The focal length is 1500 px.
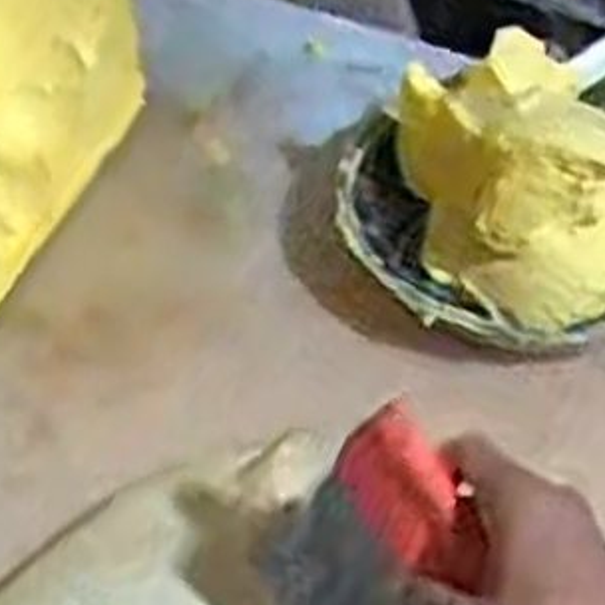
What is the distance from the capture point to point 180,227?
100.9 centimetres

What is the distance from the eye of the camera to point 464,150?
88.5 cm

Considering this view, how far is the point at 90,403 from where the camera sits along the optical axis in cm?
91.8

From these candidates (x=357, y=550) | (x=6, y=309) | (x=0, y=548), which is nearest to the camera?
(x=357, y=550)

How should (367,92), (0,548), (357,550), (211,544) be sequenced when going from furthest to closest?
(367,92) > (0,548) > (211,544) > (357,550)

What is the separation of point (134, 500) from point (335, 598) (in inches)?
6.99

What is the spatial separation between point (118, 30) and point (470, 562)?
0.591 meters

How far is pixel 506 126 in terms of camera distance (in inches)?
33.78

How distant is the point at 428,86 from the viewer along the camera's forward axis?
94.3 cm

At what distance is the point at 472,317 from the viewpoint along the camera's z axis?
2.939ft

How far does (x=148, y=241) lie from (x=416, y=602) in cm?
45.5

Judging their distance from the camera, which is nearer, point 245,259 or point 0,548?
point 0,548

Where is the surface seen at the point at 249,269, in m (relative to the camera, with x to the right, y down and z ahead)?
(-0.034, -0.021, 0.989)

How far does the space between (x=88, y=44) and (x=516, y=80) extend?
289mm

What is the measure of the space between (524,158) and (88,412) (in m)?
0.300

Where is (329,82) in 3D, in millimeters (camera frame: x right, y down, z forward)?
(22, -171, 1189)

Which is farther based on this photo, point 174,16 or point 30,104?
point 174,16

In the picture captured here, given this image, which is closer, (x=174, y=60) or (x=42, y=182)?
(x=42, y=182)

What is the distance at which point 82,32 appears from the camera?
40.41 inches

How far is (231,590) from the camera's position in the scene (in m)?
0.735

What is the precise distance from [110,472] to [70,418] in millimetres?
42

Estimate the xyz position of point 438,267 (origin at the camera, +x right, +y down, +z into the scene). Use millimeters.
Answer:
(87, -22, 959)

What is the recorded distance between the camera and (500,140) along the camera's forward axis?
2.841 ft
